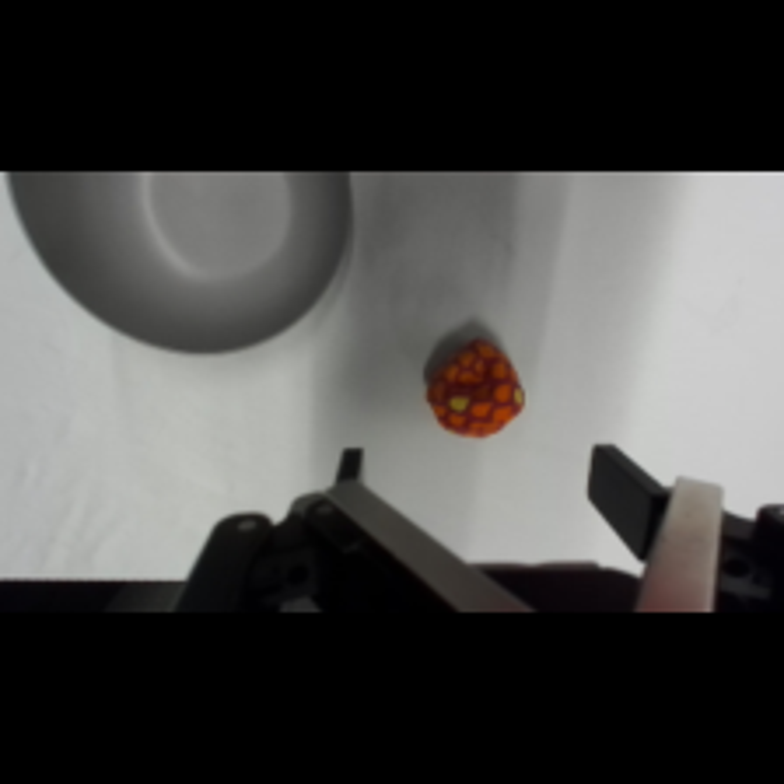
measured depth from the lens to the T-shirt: Not in frame
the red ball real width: 5.9 cm
